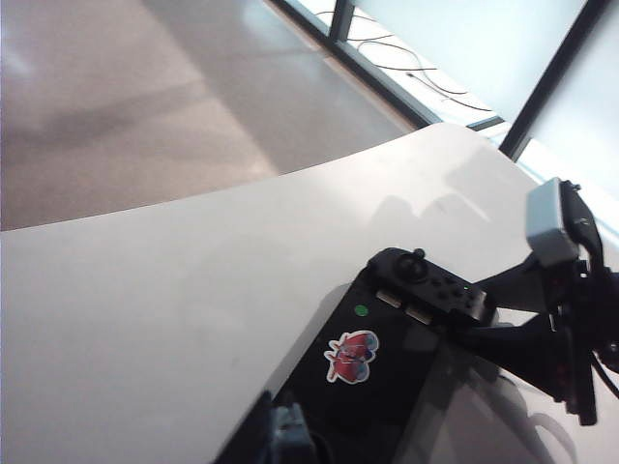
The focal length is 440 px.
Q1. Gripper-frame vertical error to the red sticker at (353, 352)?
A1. down by 14.3 centimetres

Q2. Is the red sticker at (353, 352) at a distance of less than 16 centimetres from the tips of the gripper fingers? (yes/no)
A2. no

